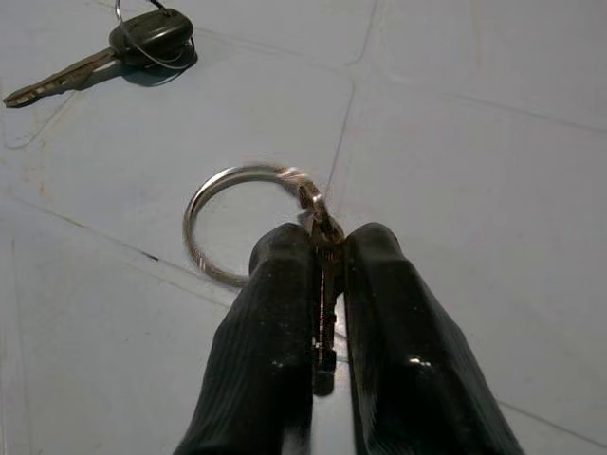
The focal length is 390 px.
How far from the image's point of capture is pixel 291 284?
72mm

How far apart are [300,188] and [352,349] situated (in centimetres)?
5.3

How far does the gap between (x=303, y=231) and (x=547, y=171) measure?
9.2 centimetres

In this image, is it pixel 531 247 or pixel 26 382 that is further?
pixel 531 247

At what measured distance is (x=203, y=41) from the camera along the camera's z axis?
17.5cm

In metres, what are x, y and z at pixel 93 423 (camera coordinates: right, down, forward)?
(-0.048, 0.046, 0.088)

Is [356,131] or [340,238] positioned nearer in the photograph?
[340,238]

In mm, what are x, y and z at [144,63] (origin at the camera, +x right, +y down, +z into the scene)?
(-64, -65, 157)

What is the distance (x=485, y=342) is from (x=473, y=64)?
125 mm

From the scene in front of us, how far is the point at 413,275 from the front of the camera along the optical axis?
3.27 inches

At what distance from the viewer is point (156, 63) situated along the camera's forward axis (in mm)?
161

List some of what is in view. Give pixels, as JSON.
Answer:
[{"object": "steel key ring", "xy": [238, 228]}]

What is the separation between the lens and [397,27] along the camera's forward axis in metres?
0.185

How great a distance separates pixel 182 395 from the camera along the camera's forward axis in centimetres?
9.2

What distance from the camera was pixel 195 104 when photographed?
15.1 centimetres

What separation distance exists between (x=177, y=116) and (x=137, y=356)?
0.090 m

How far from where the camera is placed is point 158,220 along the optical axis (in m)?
0.120
